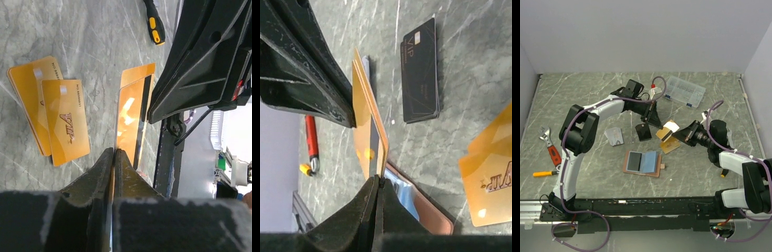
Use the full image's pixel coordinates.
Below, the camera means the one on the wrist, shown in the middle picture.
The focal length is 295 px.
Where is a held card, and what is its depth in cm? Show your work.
Location: (419, 70)
Edges: (418, 26), (421, 120)
Size in the image = √((421 - 418)² + (120 - 26)²) = 94 px
Real size ≈ 9.1 cm
Distance from the camera = focal length × real size / size in the image = 295 × 9.1 / 94 = 28.6 cm
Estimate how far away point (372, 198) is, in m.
0.110
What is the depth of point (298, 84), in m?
0.197
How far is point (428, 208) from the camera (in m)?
0.268
